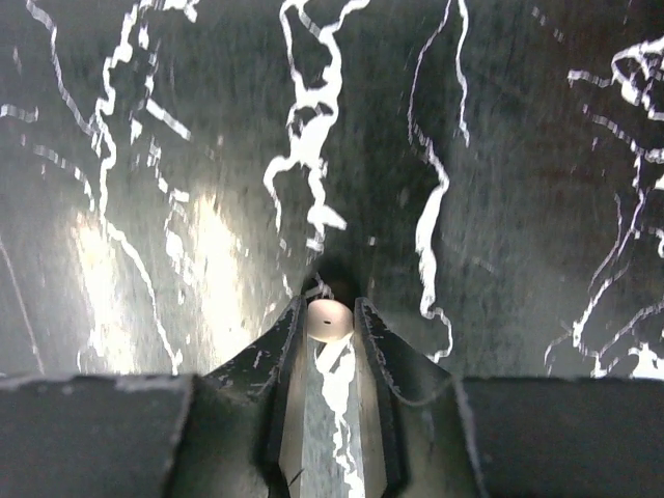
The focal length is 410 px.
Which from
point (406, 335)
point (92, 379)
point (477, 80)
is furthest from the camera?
point (406, 335)

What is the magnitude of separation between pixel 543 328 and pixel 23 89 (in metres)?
0.203

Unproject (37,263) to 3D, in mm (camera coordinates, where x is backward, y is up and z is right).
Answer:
(-155, -4, -115)

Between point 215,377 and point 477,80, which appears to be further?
point 477,80

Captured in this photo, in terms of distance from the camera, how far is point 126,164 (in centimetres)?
14.2

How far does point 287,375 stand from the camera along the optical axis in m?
0.082

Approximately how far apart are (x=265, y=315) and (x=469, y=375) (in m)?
0.084

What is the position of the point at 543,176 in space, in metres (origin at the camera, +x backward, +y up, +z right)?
(-0.136, 0.026, 0.070)

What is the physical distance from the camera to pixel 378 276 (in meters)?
0.150

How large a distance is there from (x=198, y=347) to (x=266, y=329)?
0.029 metres

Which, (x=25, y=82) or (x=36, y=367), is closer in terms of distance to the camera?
(x=25, y=82)

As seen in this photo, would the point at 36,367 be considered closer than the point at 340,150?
No

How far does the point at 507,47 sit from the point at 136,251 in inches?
5.72

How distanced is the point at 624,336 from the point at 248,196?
0.149m

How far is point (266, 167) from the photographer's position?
140 mm

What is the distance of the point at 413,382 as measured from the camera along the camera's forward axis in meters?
0.074

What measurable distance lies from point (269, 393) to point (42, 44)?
0.140 meters

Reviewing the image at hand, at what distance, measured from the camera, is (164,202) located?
145 millimetres

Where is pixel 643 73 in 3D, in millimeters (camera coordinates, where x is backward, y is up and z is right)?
(-125, 56, 95)

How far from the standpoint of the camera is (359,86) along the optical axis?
130 millimetres

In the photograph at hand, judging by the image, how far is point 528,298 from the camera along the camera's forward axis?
0.149 m

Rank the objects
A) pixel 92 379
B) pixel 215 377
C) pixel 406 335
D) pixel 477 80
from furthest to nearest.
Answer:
pixel 406 335, pixel 477 80, pixel 215 377, pixel 92 379

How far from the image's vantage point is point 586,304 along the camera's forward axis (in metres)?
0.149
